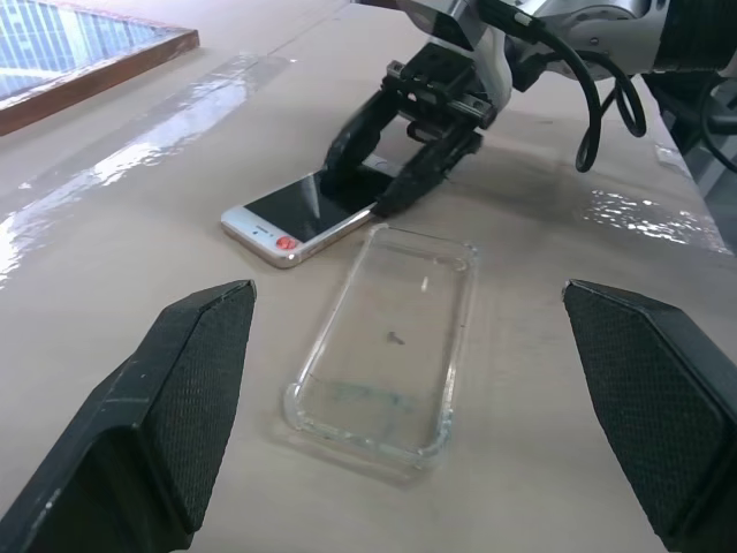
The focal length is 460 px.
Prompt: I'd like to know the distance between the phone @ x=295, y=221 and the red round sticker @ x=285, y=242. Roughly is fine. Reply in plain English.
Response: Straight-line distance, the phone @ x=295, y=221 to the red round sticker @ x=285, y=242: 0.02 metres.

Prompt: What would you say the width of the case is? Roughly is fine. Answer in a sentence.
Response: The width of the case is 0.06 metres.

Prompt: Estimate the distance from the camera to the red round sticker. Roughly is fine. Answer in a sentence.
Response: The picture puts the red round sticker at a depth of 0.23 metres.

